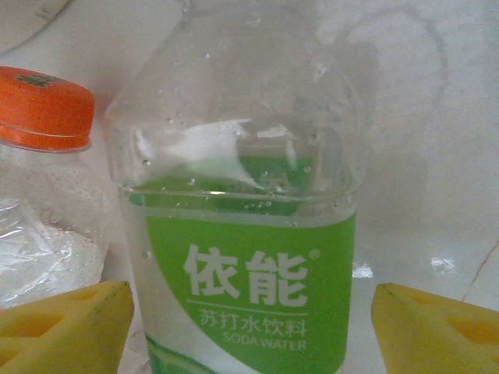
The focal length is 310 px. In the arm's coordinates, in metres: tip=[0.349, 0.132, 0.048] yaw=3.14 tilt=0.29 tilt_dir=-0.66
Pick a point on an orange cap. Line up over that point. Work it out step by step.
Orange cap: at (45, 109)
Going straight down, the gripper lands at: (252, 296)
Offset right in the image ≈ -0.061 m
Offset up in the image ≈ 0.056 m
Image right, in the arm's axes = (cos(yaw), sin(yaw)) = (cos(3.14), sin(3.14)) = (-1.000, 0.002)
Image up, in the arm's axes = (-sin(yaw), cos(yaw)) = (-0.002, -1.000)
Move = offset right × image right + offset up × image up = -0.061 × (-1.000, 0.002) + 0.056 × (-0.002, -1.000) = (0.061, -0.056) m
New position = tip + move = (0.349, 0.132) + (0.061, -0.056) = (0.410, 0.076) m
Distance to move = √(0.061² + (-0.056)²) = 0.083 m
Lined up before the move (within 0.02 m)? 0.083 ≥ 0.02, so no
